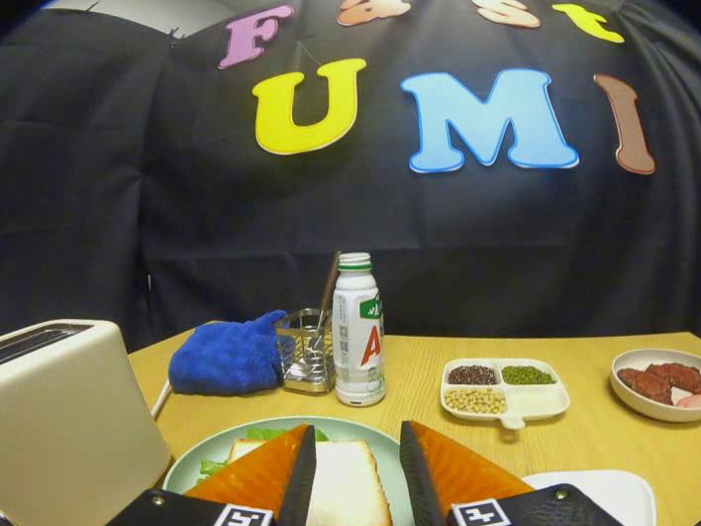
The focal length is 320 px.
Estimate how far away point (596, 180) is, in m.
0.488
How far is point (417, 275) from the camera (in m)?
0.652
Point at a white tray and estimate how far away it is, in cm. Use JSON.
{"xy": [535, 401], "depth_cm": 31.7}
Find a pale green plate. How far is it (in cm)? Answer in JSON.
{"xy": [342, 428], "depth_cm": 28.0}
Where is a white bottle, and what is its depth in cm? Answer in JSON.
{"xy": [354, 304], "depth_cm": 36.0}
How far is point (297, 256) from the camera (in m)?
0.731
